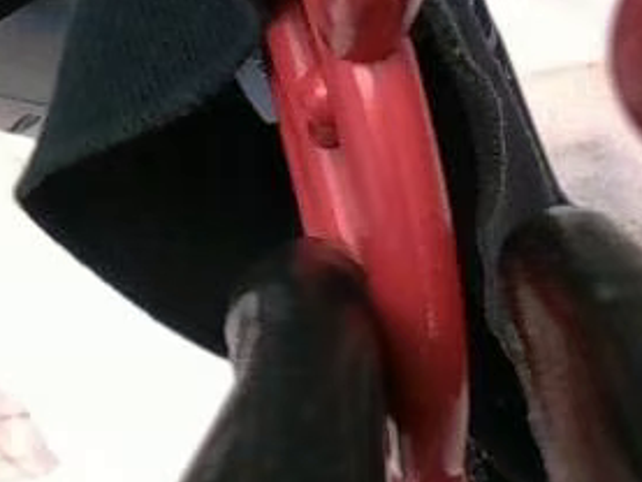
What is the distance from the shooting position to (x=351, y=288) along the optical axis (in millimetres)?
83

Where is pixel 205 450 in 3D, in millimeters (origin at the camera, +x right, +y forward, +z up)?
(-9, 74, -16)

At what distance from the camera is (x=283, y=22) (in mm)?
96

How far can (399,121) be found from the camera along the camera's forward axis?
0.09 metres

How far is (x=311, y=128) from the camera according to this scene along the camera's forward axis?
0.09 metres

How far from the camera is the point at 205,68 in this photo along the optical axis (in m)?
0.11

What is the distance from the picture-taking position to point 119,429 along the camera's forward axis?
0.90 m

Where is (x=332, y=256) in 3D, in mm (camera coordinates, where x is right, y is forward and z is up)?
(1, 87, -1)

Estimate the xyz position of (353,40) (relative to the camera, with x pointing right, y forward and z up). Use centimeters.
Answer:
(0.3, 8.3, 1.7)

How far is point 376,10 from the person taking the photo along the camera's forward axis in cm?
7.8

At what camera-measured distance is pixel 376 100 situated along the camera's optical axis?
0.09m

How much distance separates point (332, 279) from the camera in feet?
0.27
